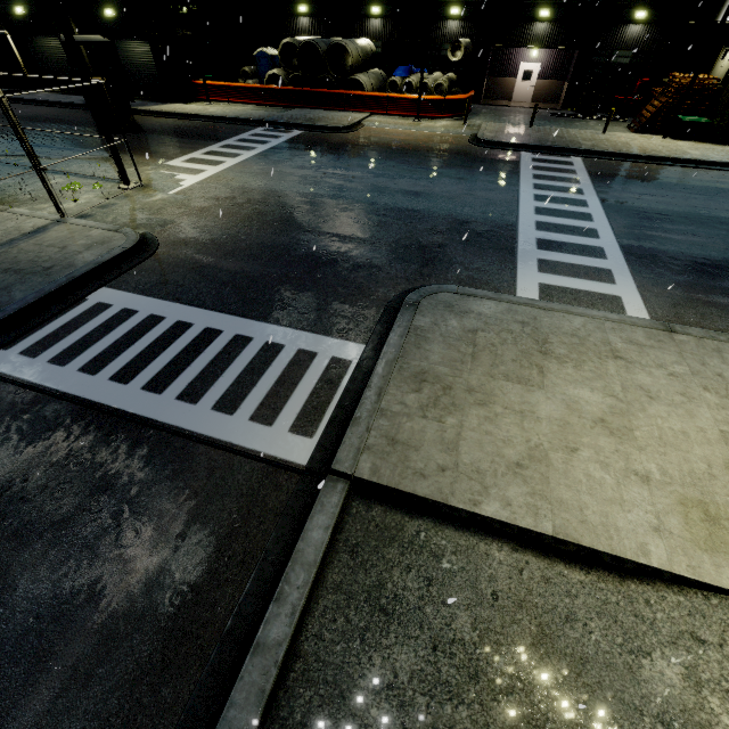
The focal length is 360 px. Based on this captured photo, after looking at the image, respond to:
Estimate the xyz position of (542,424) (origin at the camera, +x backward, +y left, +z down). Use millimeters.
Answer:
(-5555, -2717, 911)

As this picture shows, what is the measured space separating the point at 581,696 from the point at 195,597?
4089 mm

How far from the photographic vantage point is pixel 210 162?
53.6 ft

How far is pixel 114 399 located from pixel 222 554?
3.47m

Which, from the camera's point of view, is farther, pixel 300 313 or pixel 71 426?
pixel 300 313

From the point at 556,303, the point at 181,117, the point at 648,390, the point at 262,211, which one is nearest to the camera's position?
the point at 648,390

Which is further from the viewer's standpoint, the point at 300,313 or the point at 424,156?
the point at 424,156

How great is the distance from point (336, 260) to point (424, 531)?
725 cm

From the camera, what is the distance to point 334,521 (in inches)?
173

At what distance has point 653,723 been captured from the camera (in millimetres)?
3340

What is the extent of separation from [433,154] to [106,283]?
52.0ft

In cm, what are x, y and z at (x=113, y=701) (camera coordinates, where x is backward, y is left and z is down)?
(-341, 235, 315)

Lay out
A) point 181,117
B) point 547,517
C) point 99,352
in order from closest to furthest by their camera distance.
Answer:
1. point 547,517
2. point 99,352
3. point 181,117

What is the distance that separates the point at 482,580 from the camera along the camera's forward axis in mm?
4395

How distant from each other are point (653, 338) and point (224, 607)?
8459 millimetres

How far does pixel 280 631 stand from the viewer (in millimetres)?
3586

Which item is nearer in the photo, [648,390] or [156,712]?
[156,712]

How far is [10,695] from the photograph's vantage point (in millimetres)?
3426

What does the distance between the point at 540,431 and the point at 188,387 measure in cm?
578

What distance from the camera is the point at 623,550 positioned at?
4.23m

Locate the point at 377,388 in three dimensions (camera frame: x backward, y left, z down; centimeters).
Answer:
(-599, -22, 40)

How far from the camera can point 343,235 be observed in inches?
432

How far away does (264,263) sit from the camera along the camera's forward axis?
9609 millimetres
